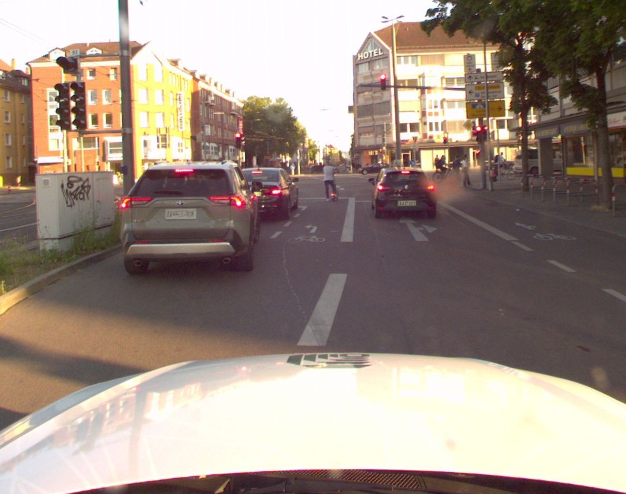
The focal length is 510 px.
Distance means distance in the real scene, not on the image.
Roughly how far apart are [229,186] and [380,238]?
4.54 m

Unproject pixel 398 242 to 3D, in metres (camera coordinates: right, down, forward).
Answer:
(1.73, -0.13, 10.21)

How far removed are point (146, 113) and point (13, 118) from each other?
22574mm

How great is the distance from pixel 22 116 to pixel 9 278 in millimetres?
83196

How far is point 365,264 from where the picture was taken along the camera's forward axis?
8072 mm

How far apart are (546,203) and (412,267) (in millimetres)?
10611

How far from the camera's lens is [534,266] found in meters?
7.62

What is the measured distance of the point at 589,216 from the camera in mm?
12821

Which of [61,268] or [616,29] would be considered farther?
[616,29]

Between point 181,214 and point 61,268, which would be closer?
point 181,214

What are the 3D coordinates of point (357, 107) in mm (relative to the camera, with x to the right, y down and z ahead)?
(6546, -20059, 71025)

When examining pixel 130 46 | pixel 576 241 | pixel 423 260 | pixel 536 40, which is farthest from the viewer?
pixel 536 40

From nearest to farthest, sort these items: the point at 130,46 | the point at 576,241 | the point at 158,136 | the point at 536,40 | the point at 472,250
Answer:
the point at 472,250 < the point at 576,241 < the point at 130,46 < the point at 536,40 < the point at 158,136

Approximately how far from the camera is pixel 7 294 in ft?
20.7

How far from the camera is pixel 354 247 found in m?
9.65

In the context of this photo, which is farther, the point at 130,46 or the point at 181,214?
the point at 130,46

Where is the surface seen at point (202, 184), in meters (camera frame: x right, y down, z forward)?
(-1.76, -1.01, 8.11)

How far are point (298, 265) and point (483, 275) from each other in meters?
2.80

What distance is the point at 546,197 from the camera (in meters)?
18.3

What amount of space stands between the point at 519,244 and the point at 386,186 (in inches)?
196

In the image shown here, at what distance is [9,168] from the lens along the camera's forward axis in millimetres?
75043

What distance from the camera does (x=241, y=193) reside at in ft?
23.8

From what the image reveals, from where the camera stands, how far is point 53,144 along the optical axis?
224ft
